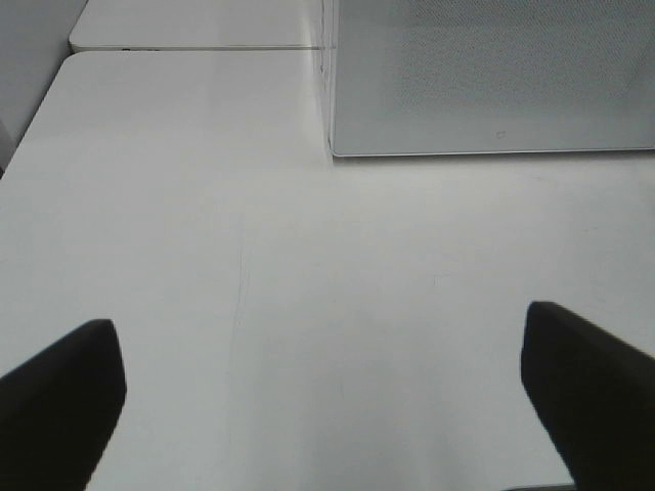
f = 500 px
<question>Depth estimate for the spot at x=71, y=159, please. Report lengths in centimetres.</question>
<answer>56 cm</answer>
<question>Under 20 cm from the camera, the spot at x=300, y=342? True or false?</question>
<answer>false</answer>
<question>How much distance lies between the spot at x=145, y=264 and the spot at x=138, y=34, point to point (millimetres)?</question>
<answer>434 mm</answer>
